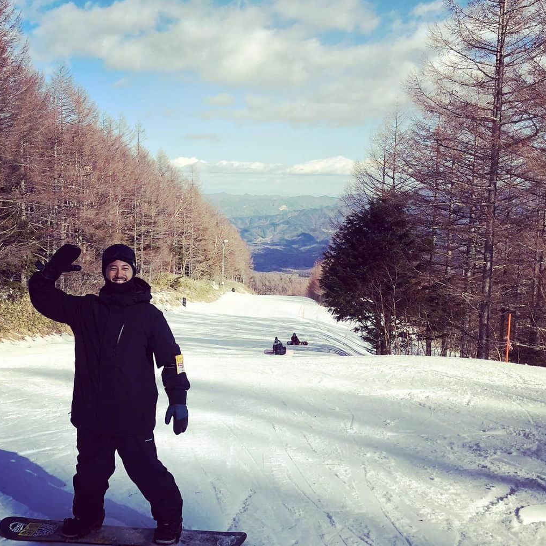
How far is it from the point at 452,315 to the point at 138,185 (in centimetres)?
2198

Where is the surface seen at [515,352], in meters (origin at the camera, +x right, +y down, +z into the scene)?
(9.11, 2.99, 17.06)

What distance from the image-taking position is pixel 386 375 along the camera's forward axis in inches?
309

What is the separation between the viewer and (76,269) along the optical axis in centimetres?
286

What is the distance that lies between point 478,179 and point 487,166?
0.75 meters

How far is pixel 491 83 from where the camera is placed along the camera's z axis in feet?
40.0

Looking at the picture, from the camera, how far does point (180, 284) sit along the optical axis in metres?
35.8

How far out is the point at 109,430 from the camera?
2718 millimetres

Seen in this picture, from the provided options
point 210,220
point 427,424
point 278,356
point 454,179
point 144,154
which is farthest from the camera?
point 210,220

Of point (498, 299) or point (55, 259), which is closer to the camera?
point (55, 259)

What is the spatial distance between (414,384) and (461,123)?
8263 mm

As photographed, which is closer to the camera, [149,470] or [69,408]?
[149,470]

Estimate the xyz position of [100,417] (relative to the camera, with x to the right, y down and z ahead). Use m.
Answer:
(-1.04, 0.87, 2.72)

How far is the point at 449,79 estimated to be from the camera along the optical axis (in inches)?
484

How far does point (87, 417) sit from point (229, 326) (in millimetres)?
20769

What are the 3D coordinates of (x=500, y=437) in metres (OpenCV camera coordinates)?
(2.52, 1.82, 5.04)

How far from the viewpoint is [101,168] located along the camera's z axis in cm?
2105

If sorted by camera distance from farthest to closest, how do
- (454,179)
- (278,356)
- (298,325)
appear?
1. (298,325)
2. (454,179)
3. (278,356)

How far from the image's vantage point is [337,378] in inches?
302

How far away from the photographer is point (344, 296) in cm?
1540

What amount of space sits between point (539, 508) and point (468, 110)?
36.3 ft

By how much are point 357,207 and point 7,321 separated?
1271 centimetres

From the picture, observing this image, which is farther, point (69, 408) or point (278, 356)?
point (278, 356)
